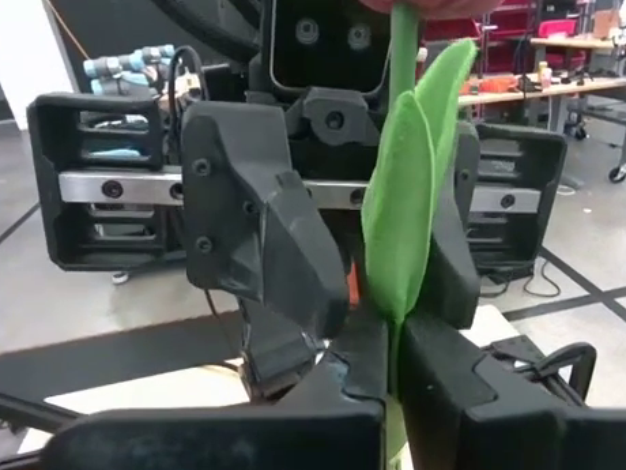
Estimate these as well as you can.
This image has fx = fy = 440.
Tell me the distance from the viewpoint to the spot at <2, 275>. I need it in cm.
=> about 286.0 centimetres
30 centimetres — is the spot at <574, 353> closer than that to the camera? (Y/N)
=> N
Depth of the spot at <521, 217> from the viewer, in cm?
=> about 17.4 centimetres
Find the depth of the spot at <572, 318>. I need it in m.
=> about 1.908 metres
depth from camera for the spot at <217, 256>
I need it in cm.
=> about 14.0 centimetres
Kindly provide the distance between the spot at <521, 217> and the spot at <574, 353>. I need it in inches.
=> about 20.7 inches
